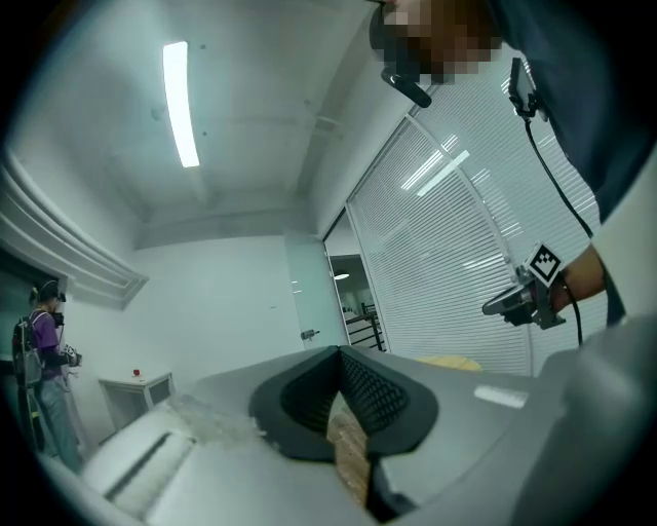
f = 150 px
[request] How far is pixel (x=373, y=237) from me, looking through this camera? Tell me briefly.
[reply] I'd say 1.49 meters.
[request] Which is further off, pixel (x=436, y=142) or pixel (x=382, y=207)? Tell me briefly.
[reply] pixel (x=382, y=207)
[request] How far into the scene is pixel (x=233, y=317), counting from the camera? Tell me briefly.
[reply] That's 1.78 meters.
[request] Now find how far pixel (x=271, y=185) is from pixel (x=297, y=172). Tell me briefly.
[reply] Straight line: 0.58 meters.
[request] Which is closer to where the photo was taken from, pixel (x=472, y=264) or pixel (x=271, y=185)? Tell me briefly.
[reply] Pixel (x=472, y=264) is nearer the lens.
